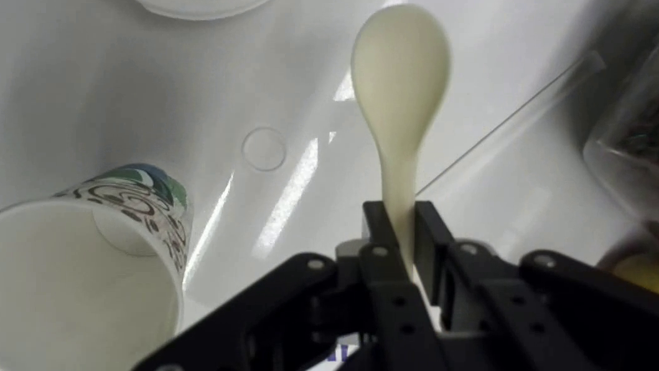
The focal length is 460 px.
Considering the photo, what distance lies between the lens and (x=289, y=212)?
0.985 feet

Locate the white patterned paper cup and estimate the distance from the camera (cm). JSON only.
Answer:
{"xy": [66, 289], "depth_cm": 23.3}

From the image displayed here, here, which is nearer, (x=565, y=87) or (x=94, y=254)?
(x=94, y=254)

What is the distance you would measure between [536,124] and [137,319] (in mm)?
265

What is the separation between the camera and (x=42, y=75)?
257 millimetres

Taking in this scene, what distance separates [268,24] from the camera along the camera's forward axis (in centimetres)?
26.3

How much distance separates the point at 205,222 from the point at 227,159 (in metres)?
0.045

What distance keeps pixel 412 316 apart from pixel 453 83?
0.722 ft

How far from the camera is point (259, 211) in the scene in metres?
0.298

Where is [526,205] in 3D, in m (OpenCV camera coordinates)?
(0.135, 0.013, 0.318)

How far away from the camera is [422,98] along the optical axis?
0.539 feet

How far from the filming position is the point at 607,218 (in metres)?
0.330

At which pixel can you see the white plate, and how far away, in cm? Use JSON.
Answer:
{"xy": [196, 6], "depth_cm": 25.2}

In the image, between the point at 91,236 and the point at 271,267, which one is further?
the point at 271,267

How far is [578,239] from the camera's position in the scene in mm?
332

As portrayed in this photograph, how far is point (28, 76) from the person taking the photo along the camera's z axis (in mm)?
256

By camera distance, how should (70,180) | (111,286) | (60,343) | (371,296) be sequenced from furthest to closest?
1. (70,180)
2. (111,286)
3. (60,343)
4. (371,296)

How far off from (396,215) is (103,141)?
0.197 metres

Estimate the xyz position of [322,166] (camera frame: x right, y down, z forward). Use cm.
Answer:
(-0.5, -1.2, 29.3)
